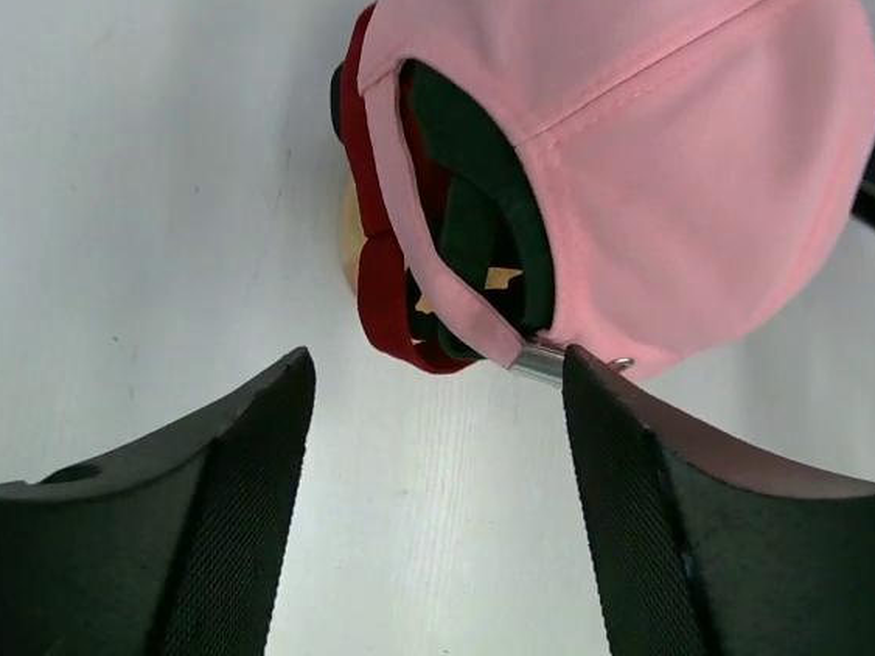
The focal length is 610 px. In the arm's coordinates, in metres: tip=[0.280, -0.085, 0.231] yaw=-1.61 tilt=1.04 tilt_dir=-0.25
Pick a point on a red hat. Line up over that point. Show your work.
Red hat: at (384, 283)
Spot straight below the gripper: (374, 361)
Error right in the picture ≈ 0.001 m
Error up in the picture ≈ 0.026 m
Picture right, in the arm's axes = (cos(yaw), sin(yaw)) = (cos(-1.61), sin(-1.61)) = (-0.039, -0.999)
Picture up, in the arm's axes = (-sin(yaw), cos(yaw)) = (0.999, -0.039)
Move = error right * picture right + error up * picture up = 0.001 * (-0.039, -0.999) + 0.026 * (0.999, -0.039) = (0.026, -0.002) m
Target = tip + move = (0.280, -0.085) + (0.026, -0.002) = (0.306, -0.087) m
Length of the move = sqrt(0.026^2 + (-0.002)^2) = 0.026 m
Already lined up (within 0.02 m)? 0.026 >= 0.02, so no
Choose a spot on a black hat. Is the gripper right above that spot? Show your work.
Black hat: at (477, 205)
Spot straight below the gripper: (374, 361)
Error right in the picture ≈ 0.020 m
Error up in the picture ≈ 0.045 m
Picture right, in the arm's axes = (cos(yaw), sin(yaw)) = (cos(-1.61), sin(-1.61)) = (-0.039, -0.999)
Picture up, in the arm's axes = (-sin(yaw), cos(yaw)) = (0.999, -0.039)
Move = error right * picture right + error up * picture up = 0.020 * (-0.039, -0.999) + 0.045 * (0.999, -0.039) = (0.044, -0.022) m
Target = tip + move = (0.280, -0.085) + (0.044, -0.022) = (0.324, -0.107) m
Length of the move = sqrt(0.044^2 + (-0.022)^2) = 0.049 m
Lined up (within 0.02 m)? 0.049 >= 0.02, so no
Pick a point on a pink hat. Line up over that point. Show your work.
Pink hat: at (672, 112)
Spot straight below the gripper: (374, 361)
Error right in the picture ≈ 0.058 m
Error up in the picture ≈ 0.063 m
Picture right, in the arm's axes = (cos(yaw), sin(yaw)) = (cos(-1.61), sin(-1.61)) = (-0.039, -0.999)
Picture up, in the arm's axes = (-sin(yaw), cos(yaw)) = (0.999, -0.039)
Move = error right * picture right + error up * picture up = 0.058 * (-0.039, -0.999) + 0.063 * (0.999, -0.039) = (0.061, -0.060) m
Target = tip + move = (0.280, -0.085) + (0.061, -0.060) = (0.341, -0.145) m
Length of the move = sqrt(0.061^2 + (-0.060)^2) = 0.086 m
Already lined up (within 0.02 m)? 0.086 >= 0.02, so no
